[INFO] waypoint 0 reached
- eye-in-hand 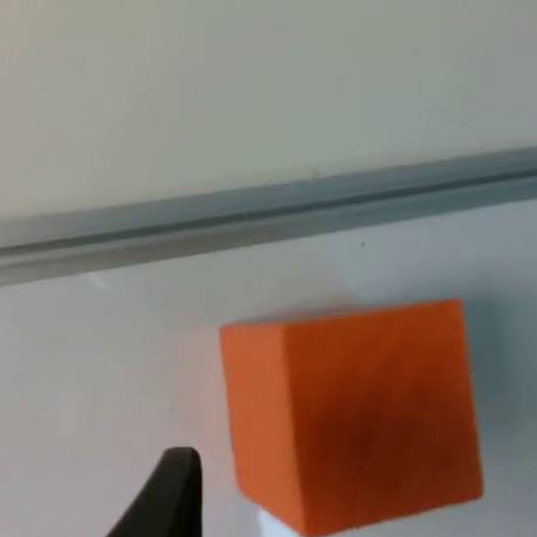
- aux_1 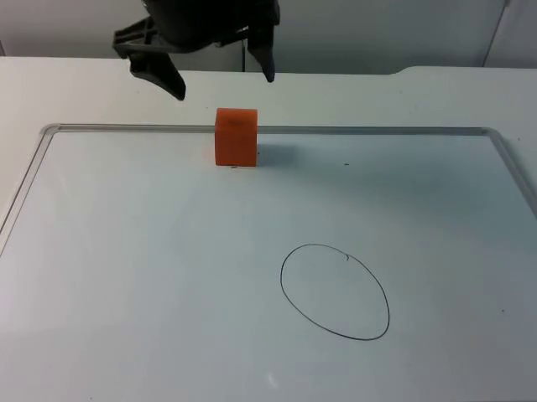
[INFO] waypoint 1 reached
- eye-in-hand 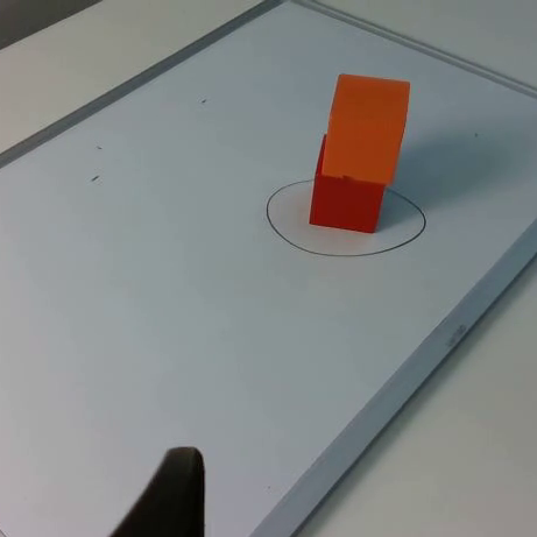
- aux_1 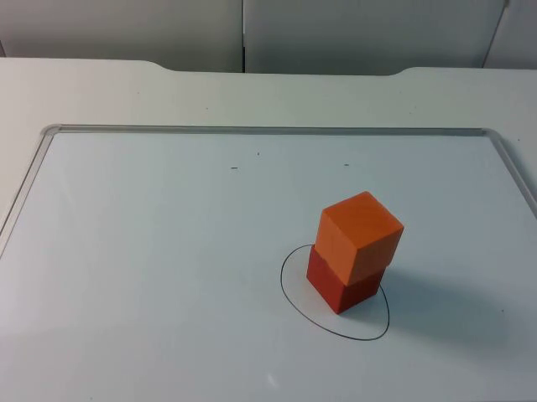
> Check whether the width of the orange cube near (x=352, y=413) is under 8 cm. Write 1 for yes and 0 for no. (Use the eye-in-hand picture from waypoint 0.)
1
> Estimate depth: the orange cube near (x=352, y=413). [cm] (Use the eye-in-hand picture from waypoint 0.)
Estimated at 17.1 cm.
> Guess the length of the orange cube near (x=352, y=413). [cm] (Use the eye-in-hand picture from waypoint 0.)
7.1 cm.
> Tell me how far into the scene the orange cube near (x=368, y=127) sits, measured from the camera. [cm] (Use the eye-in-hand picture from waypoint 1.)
Looks like 46.7 cm.
